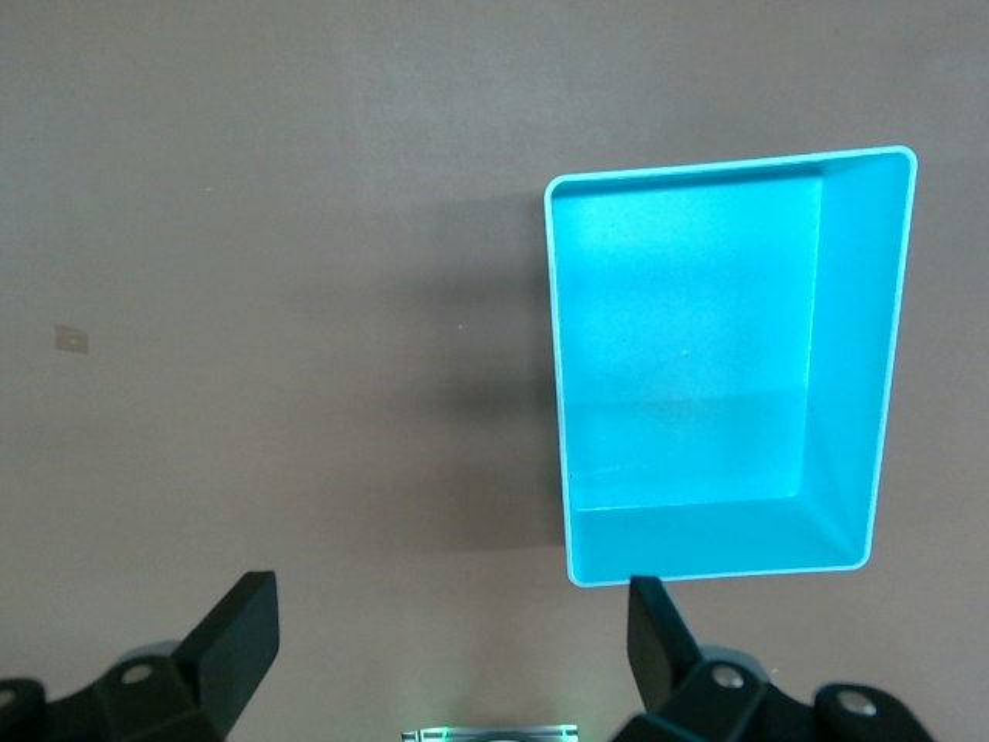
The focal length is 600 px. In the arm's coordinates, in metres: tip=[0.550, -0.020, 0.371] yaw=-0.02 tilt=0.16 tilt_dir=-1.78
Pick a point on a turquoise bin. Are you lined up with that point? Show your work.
Turquoise bin: pixel (727, 294)
Where the gripper would land: (494, 324)
Gap right in the picture ≈ 0.199 m
Gap up in the picture ≈ 0.025 m
Picture right, in the arm's axes = (cos(yaw), sin(yaw)) = (cos(-0.02), sin(-0.02)) = (1.000, -0.020)
Picture up, in the arm's axes = (-sin(yaw), cos(yaw)) = (0.020, 1.000)
Move = gap right * picture right + gap up * picture up = 0.199 * (1.000, -0.020) + 0.025 * (0.020, 1.000) = (0.200, 0.021) m
Goal = tip + move = (0.550, -0.020) + (0.200, 0.021) = (0.750, 0.001) m
Distance to move = sqrt(0.200^2 + 0.021^2) = 0.201 m
Lined up (within 0.02 m)? 0.201 >= 0.02, so no
